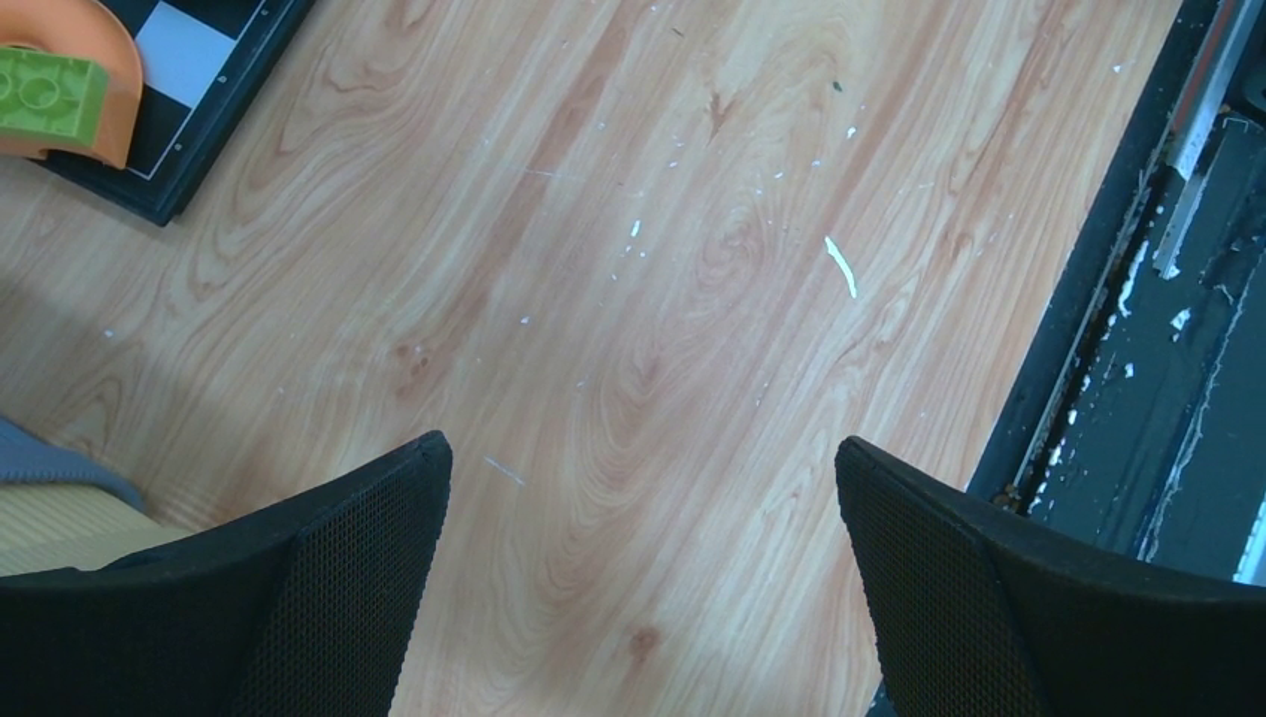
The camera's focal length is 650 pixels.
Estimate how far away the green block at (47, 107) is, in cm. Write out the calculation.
Actual span ≈ 3.4 cm
Edge pixels: (43, 141), (55, 55)
Span in pixels = √((55 - 43)² + (141 - 55)²) = 87 px
Distance from the camera = focal length · actual span / span in pixels = 650 · 3.4 / 87 = 25.4 cm
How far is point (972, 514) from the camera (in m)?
0.096
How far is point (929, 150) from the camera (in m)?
0.340
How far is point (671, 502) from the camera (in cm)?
31.0
